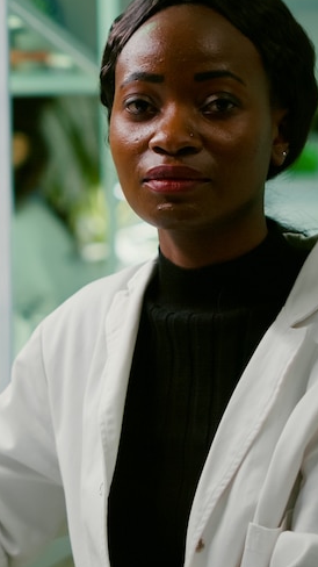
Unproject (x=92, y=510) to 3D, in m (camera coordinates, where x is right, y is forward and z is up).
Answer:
(-0.08, 1.42, -0.29)

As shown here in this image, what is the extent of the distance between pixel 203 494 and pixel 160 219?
1.07 ft

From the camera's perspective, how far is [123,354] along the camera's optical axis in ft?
4.86

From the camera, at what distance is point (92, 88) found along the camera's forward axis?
299 cm

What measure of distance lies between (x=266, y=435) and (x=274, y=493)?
7cm

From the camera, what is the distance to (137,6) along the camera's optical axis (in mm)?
1375

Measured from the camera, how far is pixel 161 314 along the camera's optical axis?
58.5 inches

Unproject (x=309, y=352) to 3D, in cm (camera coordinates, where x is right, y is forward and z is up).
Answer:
(18, 133, -8)

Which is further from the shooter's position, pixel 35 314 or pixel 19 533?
pixel 35 314

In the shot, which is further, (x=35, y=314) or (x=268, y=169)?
(x=35, y=314)

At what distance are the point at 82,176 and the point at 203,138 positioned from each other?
1700 millimetres

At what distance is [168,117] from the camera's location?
4.26ft

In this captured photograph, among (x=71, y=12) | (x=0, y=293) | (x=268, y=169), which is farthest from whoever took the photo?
(x=71, y=12)

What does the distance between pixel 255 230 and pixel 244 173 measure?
131 mm

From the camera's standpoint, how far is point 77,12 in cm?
310

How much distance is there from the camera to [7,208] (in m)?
2.53

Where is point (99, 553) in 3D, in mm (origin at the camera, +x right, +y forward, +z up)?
(-75, 1411, -338)

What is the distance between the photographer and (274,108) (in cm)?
139

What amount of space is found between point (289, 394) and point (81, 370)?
359mm

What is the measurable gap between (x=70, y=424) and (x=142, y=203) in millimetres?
360

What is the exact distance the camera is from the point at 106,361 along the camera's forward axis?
1524 millimetres

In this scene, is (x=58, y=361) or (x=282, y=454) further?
(x=58, y=361)

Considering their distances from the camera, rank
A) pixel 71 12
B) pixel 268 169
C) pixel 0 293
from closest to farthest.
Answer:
1. pixel 268 169
2. pixel 0 293
3. pixel 71 12
